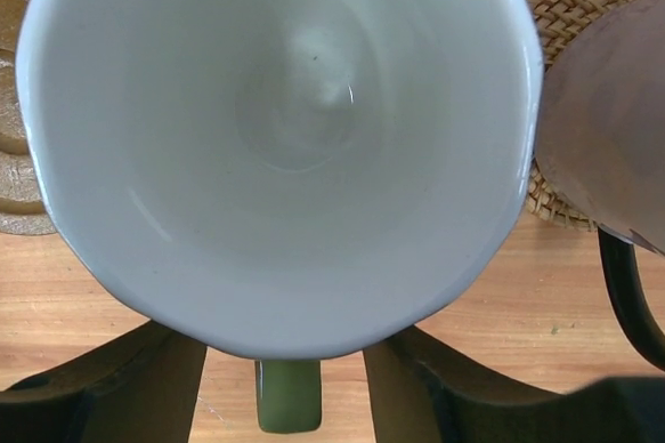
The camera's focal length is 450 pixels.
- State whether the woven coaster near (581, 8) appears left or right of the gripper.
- Right, that's it.
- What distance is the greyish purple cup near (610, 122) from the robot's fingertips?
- About 11.3 centimeters from the greyish purple cup near (610, 122).
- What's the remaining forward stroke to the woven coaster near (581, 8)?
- 9.6 centimeters along the approach axis.
